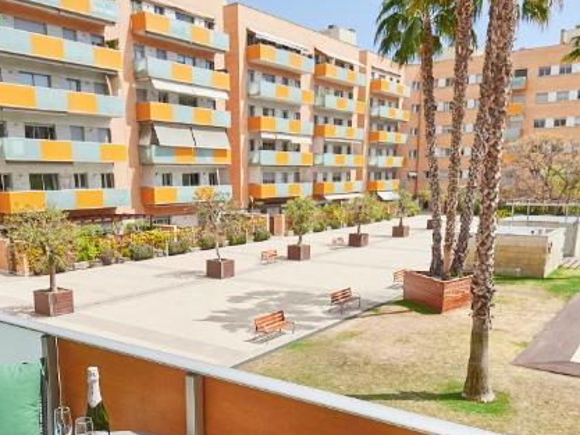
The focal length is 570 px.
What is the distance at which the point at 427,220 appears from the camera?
158 feet

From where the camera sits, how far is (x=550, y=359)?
12225 mm

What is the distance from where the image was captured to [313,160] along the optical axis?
46.2 m

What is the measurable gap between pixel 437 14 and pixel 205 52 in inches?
793

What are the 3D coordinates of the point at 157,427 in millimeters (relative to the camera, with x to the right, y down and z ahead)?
(-859, 1360, 3415)

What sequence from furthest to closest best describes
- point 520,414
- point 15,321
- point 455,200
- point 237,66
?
point 237,66 > point 455,200 > point 520,414 > point 15,321

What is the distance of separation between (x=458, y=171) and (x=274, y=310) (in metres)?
6.87

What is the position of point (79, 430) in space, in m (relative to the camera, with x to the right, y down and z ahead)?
(-1.19, 1.21, 2.96)

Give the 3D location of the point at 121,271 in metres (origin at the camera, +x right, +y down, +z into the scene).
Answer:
(-7.00, 2.35, 22.83)

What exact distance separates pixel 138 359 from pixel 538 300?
56.2 feet

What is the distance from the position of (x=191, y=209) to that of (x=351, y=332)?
21854 millimetres

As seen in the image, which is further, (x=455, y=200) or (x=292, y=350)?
(x=455, y=200)

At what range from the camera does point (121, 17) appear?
1227 inches

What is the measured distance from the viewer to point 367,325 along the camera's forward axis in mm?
14779

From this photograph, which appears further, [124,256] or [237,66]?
[237,66]

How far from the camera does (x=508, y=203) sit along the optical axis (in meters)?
45.3

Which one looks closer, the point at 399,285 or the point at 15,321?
the point at 15,321

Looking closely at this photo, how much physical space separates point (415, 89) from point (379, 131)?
1176 centimetres

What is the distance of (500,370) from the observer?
11.5 metres

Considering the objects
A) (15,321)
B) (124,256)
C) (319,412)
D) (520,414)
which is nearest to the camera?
(319,412)

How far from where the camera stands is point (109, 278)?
21.2m

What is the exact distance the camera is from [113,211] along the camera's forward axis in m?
30.3

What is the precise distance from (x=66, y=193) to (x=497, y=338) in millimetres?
21033
